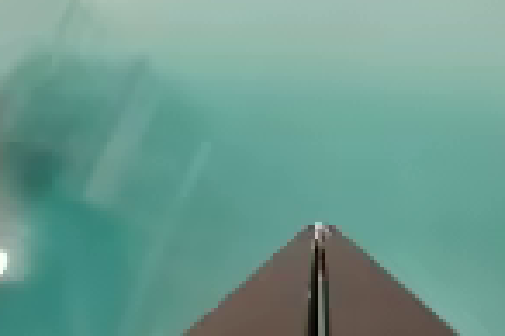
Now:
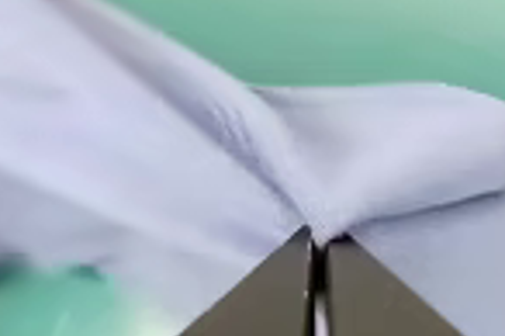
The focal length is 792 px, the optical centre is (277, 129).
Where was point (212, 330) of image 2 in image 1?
on the gripper
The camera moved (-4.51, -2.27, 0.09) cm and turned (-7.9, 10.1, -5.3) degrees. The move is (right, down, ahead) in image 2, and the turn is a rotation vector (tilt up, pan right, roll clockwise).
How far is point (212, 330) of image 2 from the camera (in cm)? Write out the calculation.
In image 1: it moves with the camera, so can't triangulate
Depth by eye ≈ 11.8 cm
